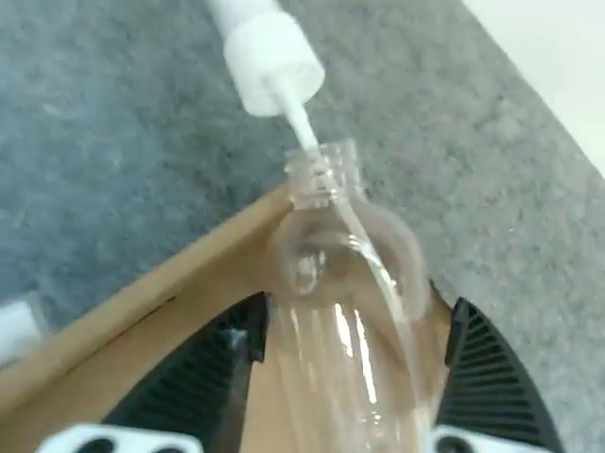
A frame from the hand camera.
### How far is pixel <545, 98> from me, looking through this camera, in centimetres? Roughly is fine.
21 cm

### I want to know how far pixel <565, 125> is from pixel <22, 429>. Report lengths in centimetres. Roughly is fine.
25 cm

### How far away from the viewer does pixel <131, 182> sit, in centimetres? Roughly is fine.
14 cm

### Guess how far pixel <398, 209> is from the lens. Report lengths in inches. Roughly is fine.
7 in

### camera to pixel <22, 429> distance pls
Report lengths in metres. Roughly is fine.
0.11 m

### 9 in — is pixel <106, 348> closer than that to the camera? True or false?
True

